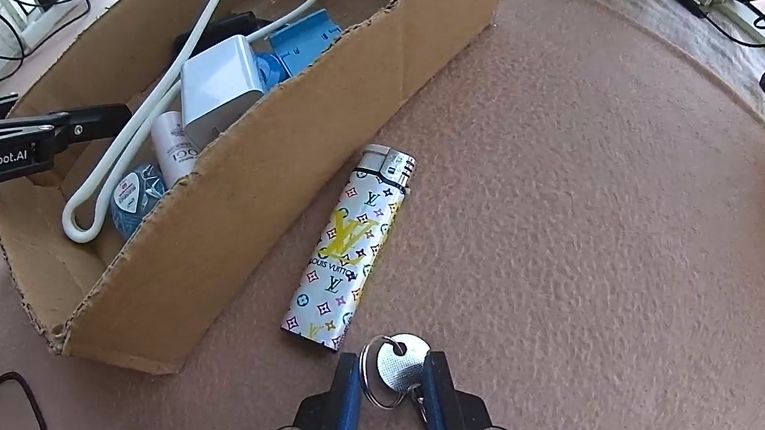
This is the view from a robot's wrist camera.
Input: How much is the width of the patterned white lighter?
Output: 0.9 inches.
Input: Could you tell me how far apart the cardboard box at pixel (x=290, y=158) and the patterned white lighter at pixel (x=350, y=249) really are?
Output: 1.5 inches.
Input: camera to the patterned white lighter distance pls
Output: 5.3 inches.
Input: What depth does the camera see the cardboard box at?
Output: 4.5 inches.
